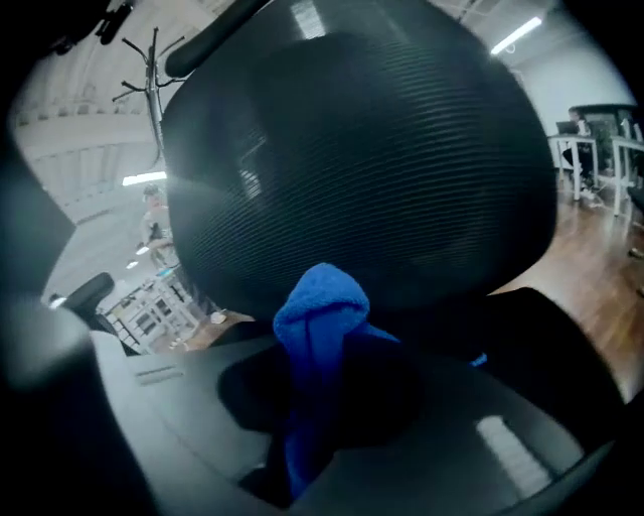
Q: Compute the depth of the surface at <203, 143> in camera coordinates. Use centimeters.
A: 10.5cm
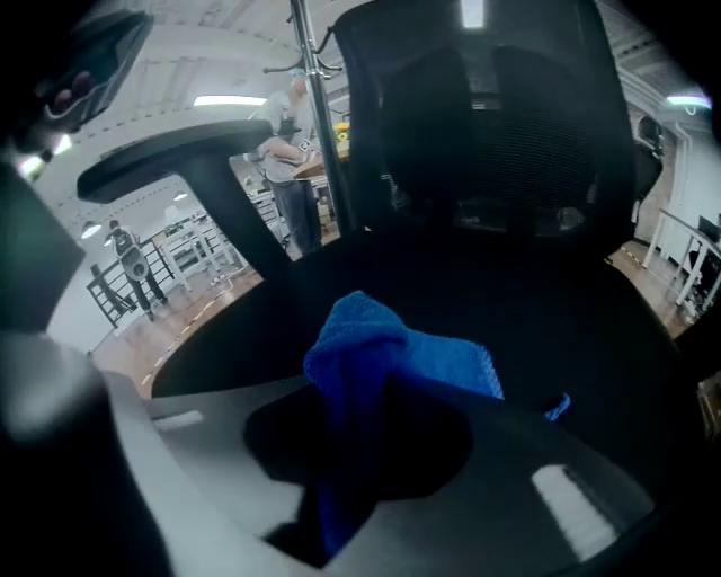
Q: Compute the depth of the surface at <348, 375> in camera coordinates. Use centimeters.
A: 7.6cm
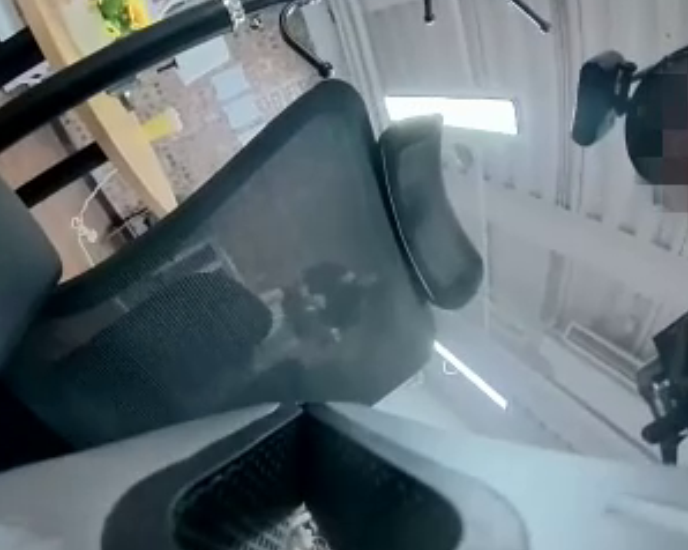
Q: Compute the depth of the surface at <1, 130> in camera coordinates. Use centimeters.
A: 25.4cm
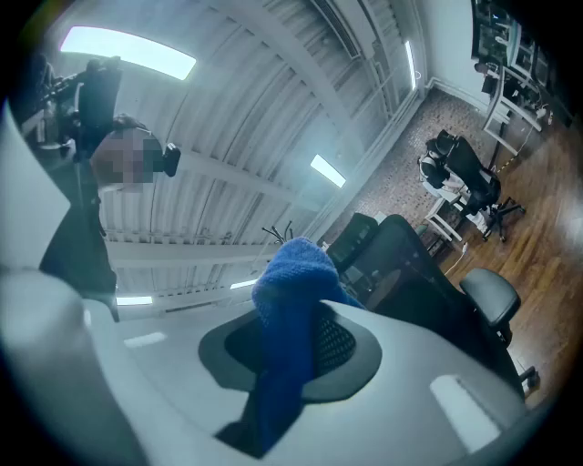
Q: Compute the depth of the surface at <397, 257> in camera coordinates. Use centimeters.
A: 47.7cm
